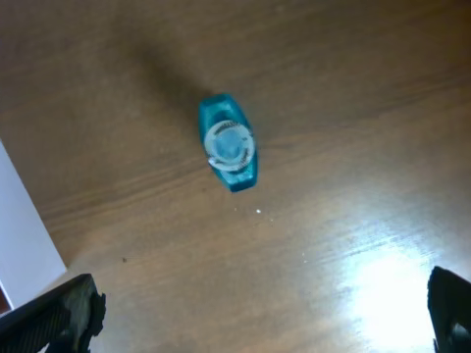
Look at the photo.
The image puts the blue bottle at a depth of 7.7 inches.
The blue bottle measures 1.2 inches across.
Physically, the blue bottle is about 2.9 inches in length.
